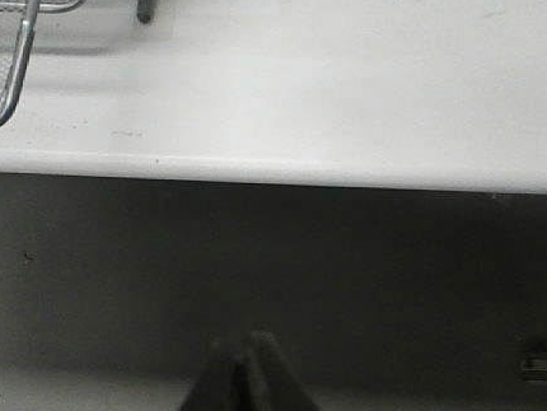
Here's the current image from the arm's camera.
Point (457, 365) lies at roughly 105.0 cm from the camera.
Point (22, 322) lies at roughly 112.1 cm from the camera.
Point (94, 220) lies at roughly 118.3 cm from the camera.
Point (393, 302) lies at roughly 109.6 cm from the camera.
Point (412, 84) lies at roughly 42.9 cm from the camera.
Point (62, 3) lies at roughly 40.6 cm from the camera.
